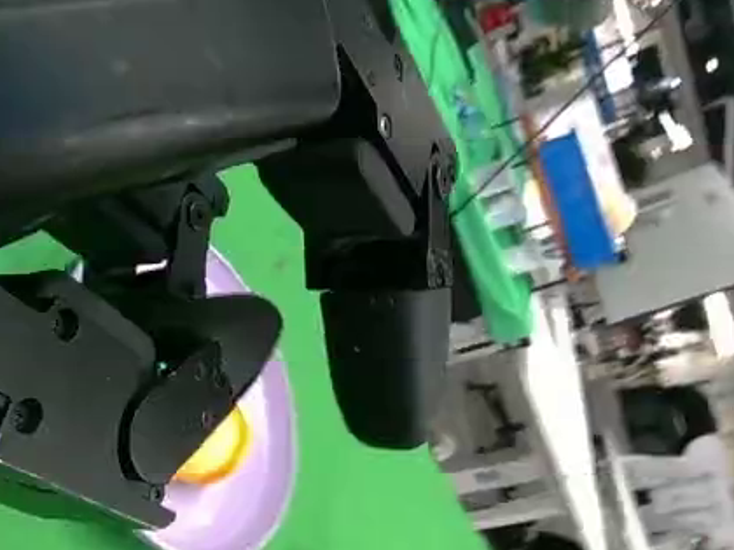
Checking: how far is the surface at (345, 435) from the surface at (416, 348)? 45.3 cm
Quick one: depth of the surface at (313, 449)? 52.4 cm
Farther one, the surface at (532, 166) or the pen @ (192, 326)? no pen in view
